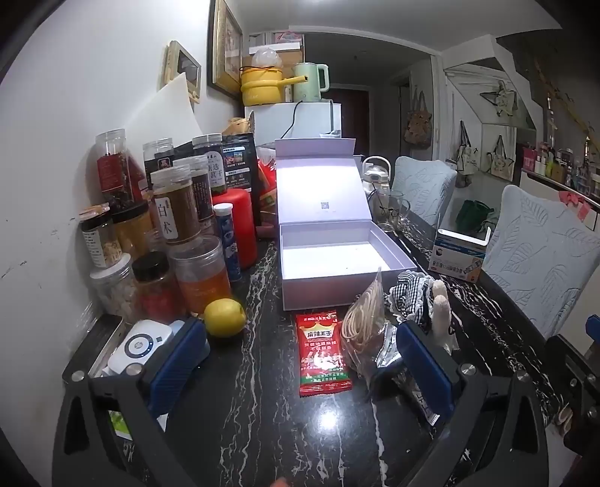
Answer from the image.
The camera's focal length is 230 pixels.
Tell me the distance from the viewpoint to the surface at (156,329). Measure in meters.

0.243 m

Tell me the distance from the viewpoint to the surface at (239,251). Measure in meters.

0.439 m

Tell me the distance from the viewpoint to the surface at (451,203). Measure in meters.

1.917 m

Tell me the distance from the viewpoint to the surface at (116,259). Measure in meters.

0.277 m

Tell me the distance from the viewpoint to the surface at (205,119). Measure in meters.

0.725 m

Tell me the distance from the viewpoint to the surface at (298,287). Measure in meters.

0.336 m

